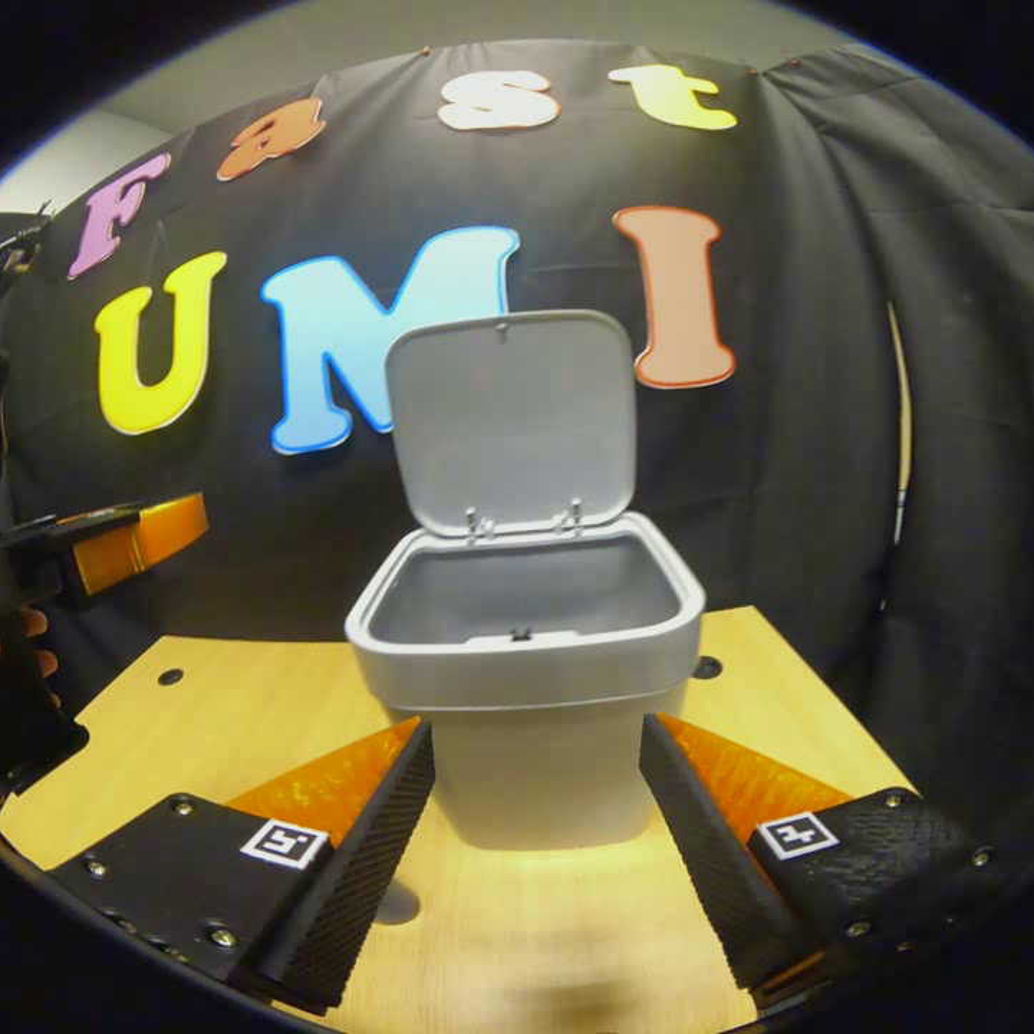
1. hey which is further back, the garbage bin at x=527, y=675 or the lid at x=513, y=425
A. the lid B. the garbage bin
A
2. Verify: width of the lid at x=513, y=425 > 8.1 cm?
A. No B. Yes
B
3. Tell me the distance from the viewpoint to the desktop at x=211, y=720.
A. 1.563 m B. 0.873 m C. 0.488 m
C
